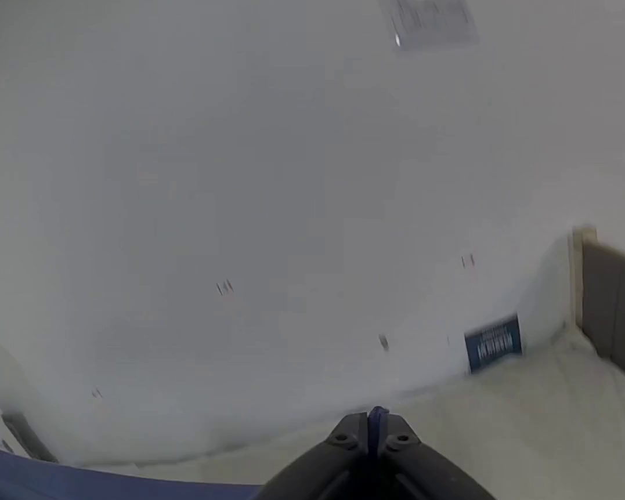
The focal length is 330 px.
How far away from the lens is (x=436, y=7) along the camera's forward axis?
0.660m

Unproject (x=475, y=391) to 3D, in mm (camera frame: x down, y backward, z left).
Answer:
(394, -775, -441)

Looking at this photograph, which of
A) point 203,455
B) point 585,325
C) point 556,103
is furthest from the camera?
point 203,455

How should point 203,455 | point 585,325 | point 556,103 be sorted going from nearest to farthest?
1. point 585,325
2. point 556,103
3. point 203,455

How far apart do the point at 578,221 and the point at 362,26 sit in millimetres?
835

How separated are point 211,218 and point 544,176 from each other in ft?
2.960

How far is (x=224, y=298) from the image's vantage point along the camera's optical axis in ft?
2.811

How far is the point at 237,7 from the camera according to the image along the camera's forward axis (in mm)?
680

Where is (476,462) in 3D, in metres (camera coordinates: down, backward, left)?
(0.469, -0.557, -0.342)

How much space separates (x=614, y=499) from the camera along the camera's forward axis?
29.5 cm

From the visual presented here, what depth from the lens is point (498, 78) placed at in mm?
697

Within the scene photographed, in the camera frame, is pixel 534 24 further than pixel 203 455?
No

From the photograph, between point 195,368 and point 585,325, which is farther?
point 195,368

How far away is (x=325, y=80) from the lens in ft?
2.377

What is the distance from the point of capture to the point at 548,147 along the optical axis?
73.0cm

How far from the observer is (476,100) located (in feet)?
2.350

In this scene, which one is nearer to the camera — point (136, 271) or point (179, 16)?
point (179, 16)

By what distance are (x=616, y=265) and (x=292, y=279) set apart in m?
0.792

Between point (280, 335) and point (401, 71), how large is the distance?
0.750 m

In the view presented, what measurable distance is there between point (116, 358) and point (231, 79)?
86.8 centimetres

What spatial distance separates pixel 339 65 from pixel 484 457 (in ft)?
3.190

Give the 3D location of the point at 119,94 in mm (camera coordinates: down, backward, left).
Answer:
(-407, -733, 526)

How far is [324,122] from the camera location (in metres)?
0.749
